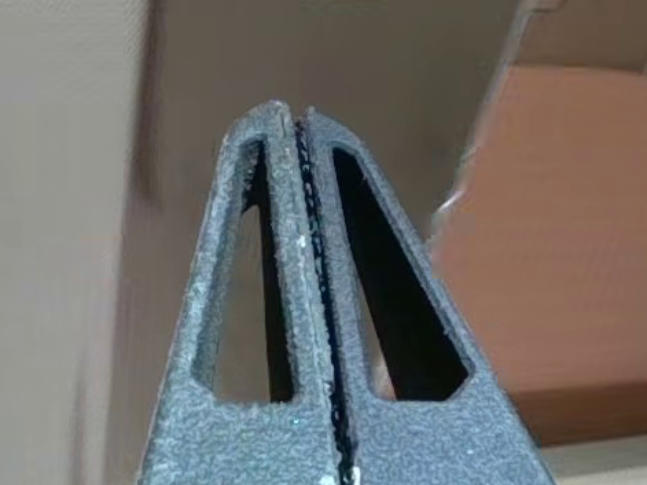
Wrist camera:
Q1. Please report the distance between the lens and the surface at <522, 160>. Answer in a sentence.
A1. Along the camera's viewing axis, the surface at <522, 160> is 90.4 centimeters out.

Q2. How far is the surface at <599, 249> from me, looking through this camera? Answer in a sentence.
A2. Seen from the camera, the surface at <599, 249> lies at a depth of 82.7 centimeters.

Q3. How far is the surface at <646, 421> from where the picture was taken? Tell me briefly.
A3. The depth of the surface at <646, 421> is 76.9 centimeters.

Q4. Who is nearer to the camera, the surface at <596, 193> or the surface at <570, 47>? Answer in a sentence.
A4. Checking the surface at <596, 193> against the surface at <570, 47>, the one with less depth is the surface at <596, 193>.

